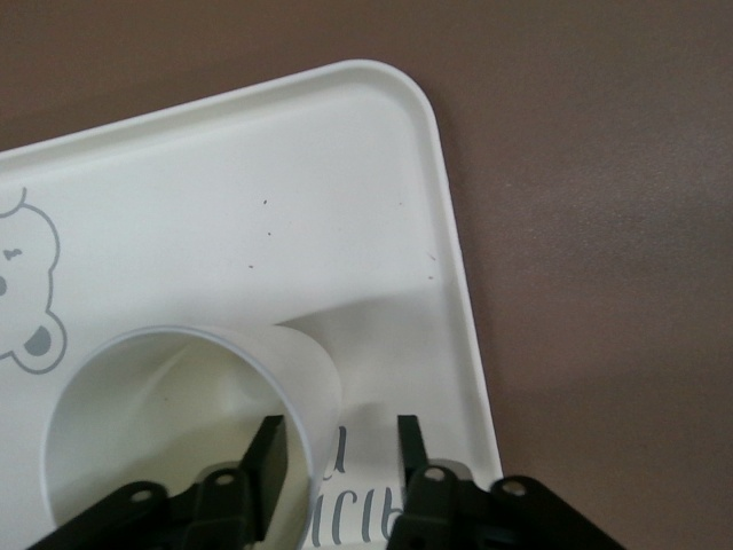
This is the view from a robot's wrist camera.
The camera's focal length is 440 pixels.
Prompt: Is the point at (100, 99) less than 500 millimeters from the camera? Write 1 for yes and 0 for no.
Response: 1

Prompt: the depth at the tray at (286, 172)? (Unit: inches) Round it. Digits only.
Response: 8

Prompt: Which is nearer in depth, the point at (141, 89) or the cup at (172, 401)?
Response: cup at (172, 401)

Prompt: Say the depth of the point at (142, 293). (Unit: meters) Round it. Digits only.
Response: 0.21

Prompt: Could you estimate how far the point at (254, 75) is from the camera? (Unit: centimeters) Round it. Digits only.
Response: 20

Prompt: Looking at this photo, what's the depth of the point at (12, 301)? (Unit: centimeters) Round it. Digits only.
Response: 22

